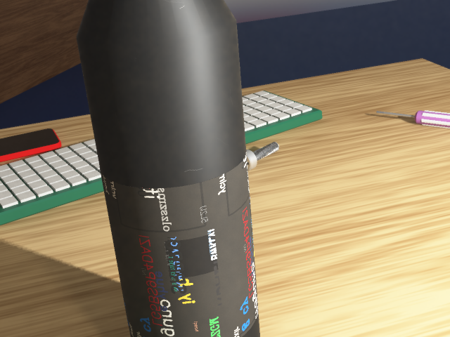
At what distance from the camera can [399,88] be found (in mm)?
947

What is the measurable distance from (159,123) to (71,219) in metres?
0.36

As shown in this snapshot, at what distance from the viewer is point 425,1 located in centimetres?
533.2

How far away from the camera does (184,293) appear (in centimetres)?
37.0

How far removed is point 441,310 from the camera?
18.49 inches

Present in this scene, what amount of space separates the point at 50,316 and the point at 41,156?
0.31m

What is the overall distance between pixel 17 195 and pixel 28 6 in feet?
11.33

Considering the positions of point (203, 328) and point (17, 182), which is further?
point (17, 182)

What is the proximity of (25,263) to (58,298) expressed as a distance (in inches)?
2.90

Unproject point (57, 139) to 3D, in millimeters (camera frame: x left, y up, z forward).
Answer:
(224, 39, 845)

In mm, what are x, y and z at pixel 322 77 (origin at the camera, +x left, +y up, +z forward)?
(-158, 148, 1028)

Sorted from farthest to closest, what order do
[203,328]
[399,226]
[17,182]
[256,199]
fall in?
[17,182]
[256,199]
[399,226]
[203,328]

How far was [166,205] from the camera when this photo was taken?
0.35 m

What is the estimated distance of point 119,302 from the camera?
1.679ft

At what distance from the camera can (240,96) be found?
35.6 centimetres

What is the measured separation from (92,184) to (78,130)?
0.723 ft

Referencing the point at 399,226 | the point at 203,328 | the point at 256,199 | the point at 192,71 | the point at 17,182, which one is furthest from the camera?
the point at 17,182

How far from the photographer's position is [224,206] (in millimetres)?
359

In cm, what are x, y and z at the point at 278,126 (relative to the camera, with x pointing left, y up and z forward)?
(-6.9, 5.5, 81.4)

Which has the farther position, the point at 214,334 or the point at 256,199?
the point at 256,199

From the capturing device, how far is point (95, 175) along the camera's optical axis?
706 millimetres

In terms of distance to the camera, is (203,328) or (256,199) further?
(256,199)

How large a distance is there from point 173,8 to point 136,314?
18.9 centimetres
